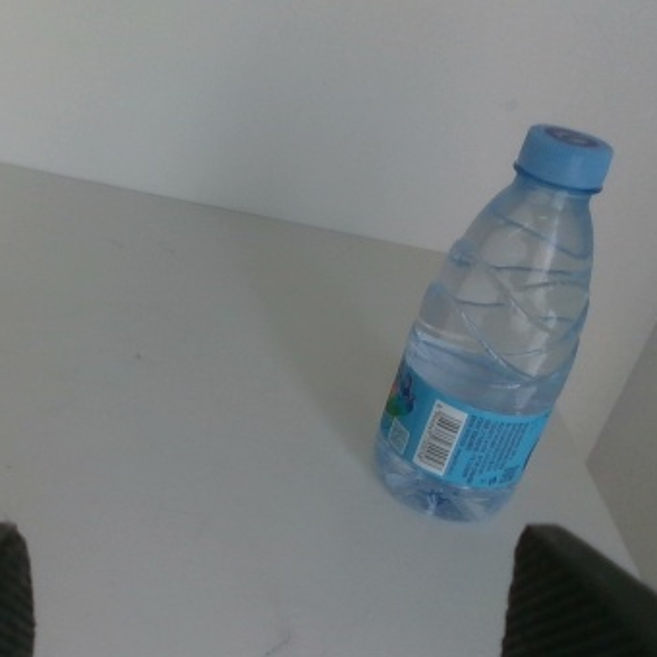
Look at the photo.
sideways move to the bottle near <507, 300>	right: 101 mm
